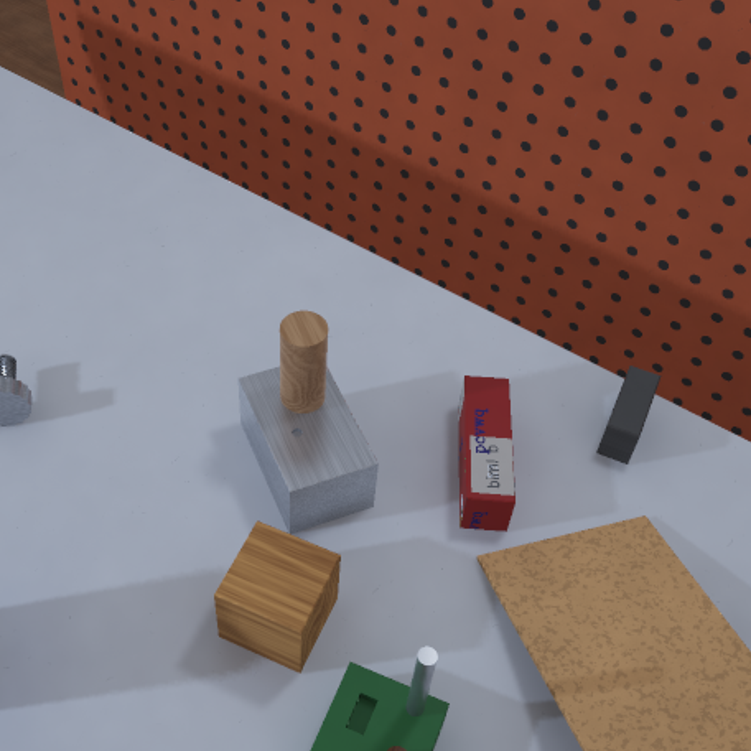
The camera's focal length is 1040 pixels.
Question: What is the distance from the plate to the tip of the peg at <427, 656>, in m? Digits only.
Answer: 0.065

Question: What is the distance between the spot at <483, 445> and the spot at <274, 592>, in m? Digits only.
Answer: 0.175

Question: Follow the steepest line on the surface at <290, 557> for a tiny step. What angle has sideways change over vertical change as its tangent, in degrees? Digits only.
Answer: 90

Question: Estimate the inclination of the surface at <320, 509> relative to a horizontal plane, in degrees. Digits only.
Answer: 90

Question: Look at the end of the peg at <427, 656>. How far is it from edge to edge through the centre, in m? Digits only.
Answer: 0.010

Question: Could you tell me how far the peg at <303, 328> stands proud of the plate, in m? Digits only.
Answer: 0.064

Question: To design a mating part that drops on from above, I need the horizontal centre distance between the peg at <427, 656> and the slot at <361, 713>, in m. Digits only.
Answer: 0.029

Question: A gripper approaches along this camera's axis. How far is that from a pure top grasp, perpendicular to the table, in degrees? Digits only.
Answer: 40

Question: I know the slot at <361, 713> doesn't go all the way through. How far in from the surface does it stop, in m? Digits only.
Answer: 0.006

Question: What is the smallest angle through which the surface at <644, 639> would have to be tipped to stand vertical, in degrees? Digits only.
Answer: 76

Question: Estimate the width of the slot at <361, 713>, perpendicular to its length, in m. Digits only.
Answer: 0.010

